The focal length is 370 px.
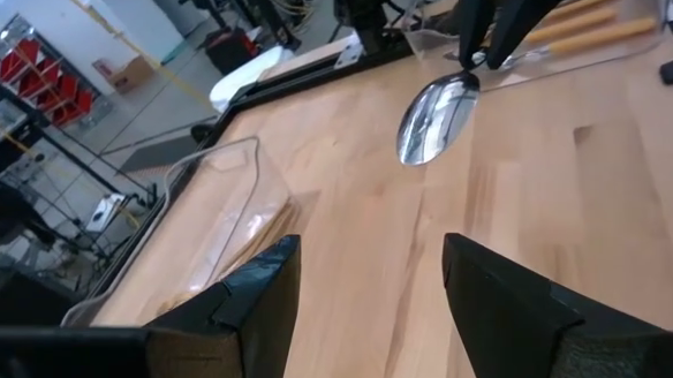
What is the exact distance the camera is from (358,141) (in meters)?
0.528

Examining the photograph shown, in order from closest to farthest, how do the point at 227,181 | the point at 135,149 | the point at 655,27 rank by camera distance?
the point at 655,27
the point at 227,181
the point at 135,149

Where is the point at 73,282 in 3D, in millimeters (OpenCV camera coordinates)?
(-1803, 644, 2512)

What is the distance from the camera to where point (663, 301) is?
0.233m

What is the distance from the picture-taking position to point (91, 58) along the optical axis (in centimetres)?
517.0

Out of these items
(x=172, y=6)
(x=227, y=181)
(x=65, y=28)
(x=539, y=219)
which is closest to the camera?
(x=539, y=219)

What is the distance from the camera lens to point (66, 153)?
275.0 centimetres

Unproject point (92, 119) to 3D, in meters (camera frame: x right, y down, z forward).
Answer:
(-3.351, -0.959, 5.062)

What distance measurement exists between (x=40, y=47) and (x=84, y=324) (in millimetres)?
6000

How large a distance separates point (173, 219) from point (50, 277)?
2.217m

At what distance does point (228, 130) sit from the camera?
2.646 ft

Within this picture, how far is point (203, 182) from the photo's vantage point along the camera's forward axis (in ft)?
2.268

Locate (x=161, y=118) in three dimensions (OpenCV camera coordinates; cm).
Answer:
(-202.7, -82.3, 430.2)

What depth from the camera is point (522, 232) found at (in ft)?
1.021

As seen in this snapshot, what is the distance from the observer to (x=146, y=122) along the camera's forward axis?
4436 millimetres

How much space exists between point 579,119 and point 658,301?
0.633ft

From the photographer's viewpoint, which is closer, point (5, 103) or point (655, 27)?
point (655, 27)

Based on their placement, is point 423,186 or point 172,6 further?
point 172,6

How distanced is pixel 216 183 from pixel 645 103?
593 mm

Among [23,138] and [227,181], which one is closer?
[227,181]

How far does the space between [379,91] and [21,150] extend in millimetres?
2787

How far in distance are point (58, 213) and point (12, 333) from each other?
3.656m

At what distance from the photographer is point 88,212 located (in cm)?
299.4
